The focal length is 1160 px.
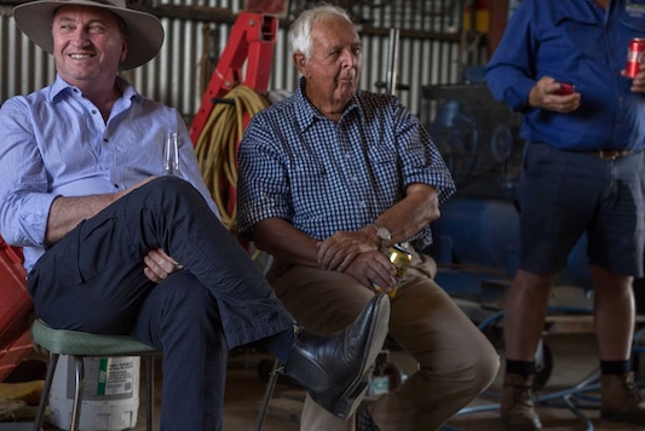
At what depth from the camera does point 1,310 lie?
362 cm

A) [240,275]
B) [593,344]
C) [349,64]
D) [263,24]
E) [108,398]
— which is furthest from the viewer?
[593,344]

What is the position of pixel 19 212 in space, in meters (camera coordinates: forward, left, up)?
(2.67, 0.69, 0.01)

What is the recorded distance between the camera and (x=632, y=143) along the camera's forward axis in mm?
3836

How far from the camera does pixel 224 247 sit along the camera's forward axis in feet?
8.06

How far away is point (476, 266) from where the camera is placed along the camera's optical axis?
541 cm

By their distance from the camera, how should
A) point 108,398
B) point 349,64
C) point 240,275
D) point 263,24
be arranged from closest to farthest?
1. point 240,275
2. point 349,64
3. point 108,398
4. point 263,24

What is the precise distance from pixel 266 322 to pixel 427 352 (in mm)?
571

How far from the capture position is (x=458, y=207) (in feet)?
18.1

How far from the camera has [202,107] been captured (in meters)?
4.80

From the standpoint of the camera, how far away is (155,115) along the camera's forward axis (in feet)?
9.99

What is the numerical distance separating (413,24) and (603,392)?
4.70 meters

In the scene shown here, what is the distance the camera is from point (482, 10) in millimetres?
8257

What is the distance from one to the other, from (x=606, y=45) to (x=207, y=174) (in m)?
1.49

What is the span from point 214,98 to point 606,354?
1756 mm

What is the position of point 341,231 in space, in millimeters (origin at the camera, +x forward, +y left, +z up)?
(2914, -49, -41)

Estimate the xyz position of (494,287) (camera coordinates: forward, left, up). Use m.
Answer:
(5.03, -0.75, -0.31)

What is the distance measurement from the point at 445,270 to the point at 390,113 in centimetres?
220

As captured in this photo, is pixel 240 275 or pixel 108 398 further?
pixel 108 398

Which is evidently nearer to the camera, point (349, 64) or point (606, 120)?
point (349, 64)

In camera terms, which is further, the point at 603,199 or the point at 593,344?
the point at 593,344

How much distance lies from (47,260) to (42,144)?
13.2 inches

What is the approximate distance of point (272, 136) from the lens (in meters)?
3.03
